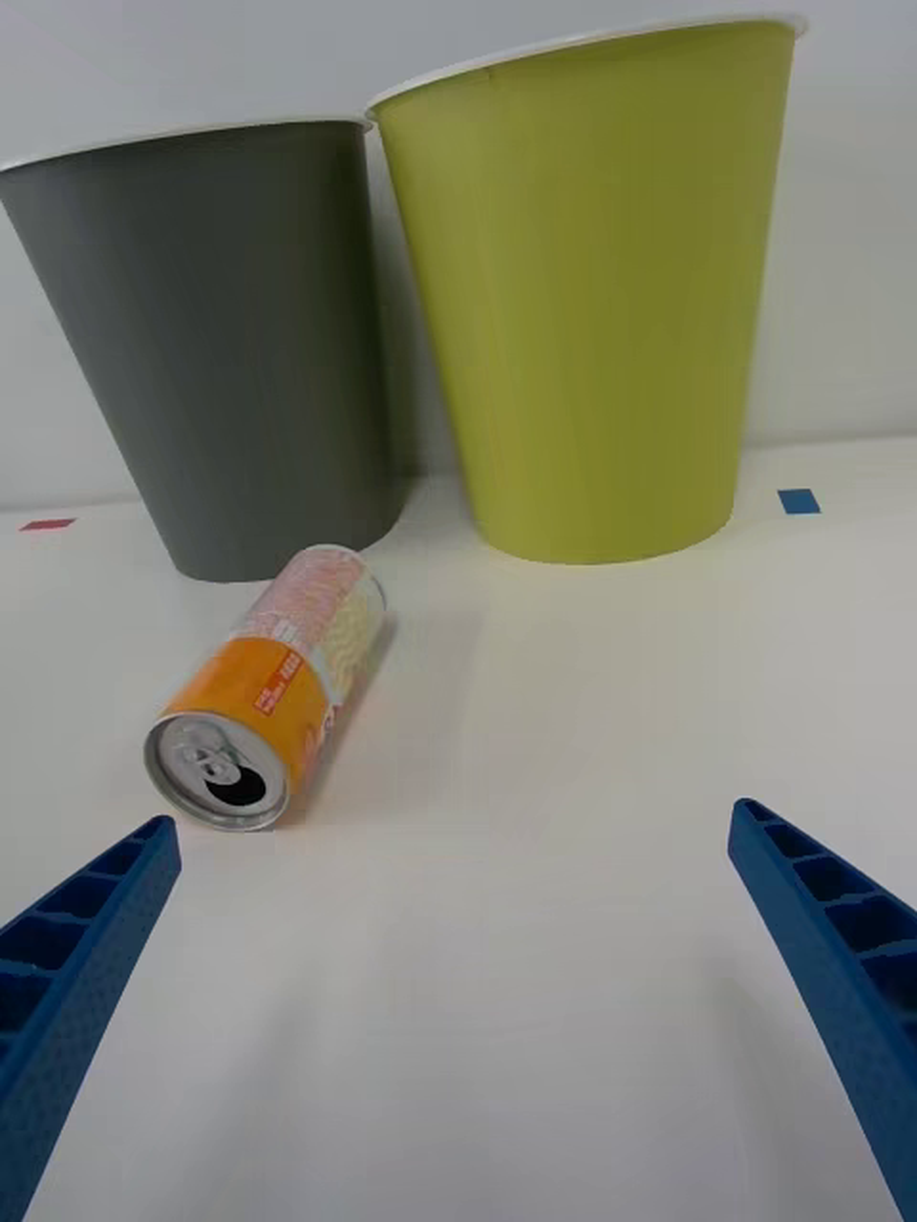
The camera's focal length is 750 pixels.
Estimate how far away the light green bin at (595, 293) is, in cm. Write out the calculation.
Physical size ≈ 23.5 cm
Edge pixels: (575, 42), (700, 540)
Size in pixels = √((700 - 575)² + (540 - 42)²) = 513 px
Depth = focal length · physical size / size in pixels = 750 · 23.5 / 513 = 34.4 cm
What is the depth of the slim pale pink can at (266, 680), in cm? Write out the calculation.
Physical size ≈ 5.0 cm
Edge pixels: (224, 645), (328, 733)
Size in pixels = √((328 - 224)² + (733 - 645)²) = 136 px
Depth = focal length · physical size / size in pixels = 750 · 5.0 / 136 = 27.6 cm
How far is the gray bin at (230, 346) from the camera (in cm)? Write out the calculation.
Physical size ≈ 22.6 cm
Edge pixels: (178, 135), (257, 579)
Size in pixels = √((257 - 178)² + (579 - 135)²) = 451 px
Depth = focal length · physical size / size in pixels = 750 · 22.6 / 451 = 37.6 cm
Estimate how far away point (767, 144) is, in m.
0.320
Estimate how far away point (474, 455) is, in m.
0.415
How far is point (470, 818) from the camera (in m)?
0.254
